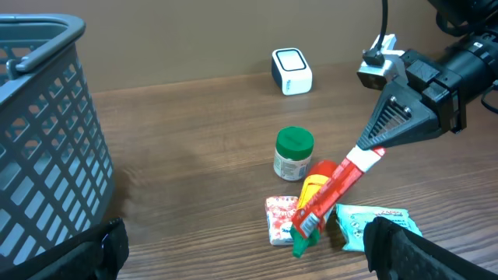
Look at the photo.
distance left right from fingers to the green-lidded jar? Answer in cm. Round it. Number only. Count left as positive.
-8
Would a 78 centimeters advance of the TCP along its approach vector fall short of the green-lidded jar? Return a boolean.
False
